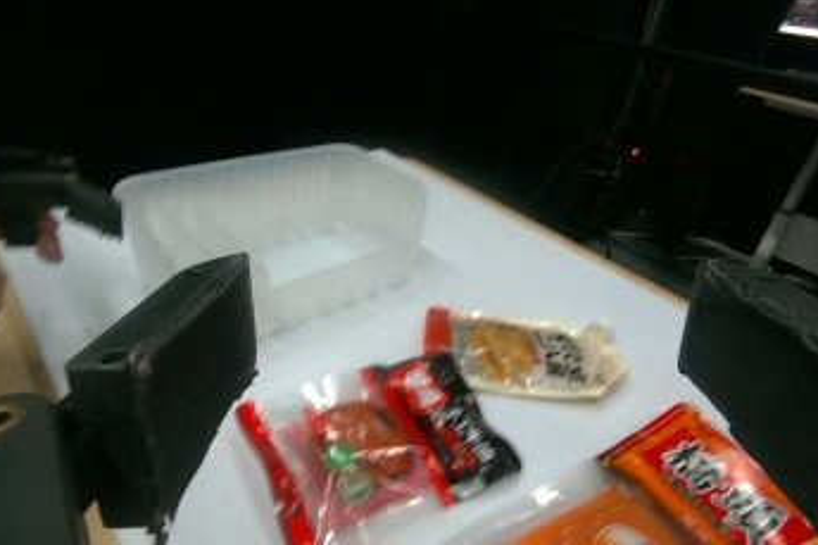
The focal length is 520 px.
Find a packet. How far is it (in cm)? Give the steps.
Position in the image: (543, 360)
Edge pixels: (426, 346), (627, 365)
Apparent span = sqrt((627 - 426)^2 + (365 - 346)^2) = 202 px
Physical span: about 16.1 cm
Depth = focal length * physical span / apparent span = 520 * 16.1 / 202 = 41.4 cm
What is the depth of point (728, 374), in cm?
8.0
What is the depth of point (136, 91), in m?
1.06
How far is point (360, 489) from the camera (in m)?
0.28
